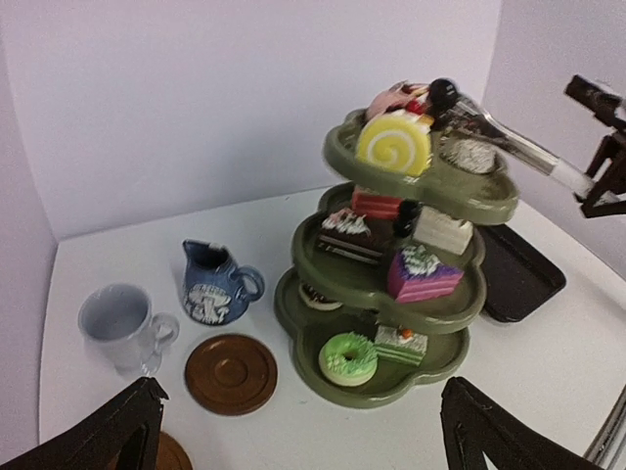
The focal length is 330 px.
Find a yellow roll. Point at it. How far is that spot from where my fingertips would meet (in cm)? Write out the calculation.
Where the fingertips would meet: at (302, 401), depth ≈ 9.3 cm
Yellow roll: at (394, 141), depth ≈ 24.2 cm
Forward = object depth - fingertip depth = 24.2 - 9.3 = 14.9 cm
Right of the fingertips ≈ 7.0 cm
Down from the fingertips ≈ -12.0 cm
Total distance = √(forward² + right² + down²) = √(14.9² + 7.0² + (-12.0)²) = 20.4 cm
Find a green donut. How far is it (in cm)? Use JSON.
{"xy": [348, 357], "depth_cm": 37.2}
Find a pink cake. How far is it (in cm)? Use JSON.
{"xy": [418, 278], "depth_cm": 28.9}
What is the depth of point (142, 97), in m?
0.488
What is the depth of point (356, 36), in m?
0.591
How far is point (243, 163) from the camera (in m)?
0.650
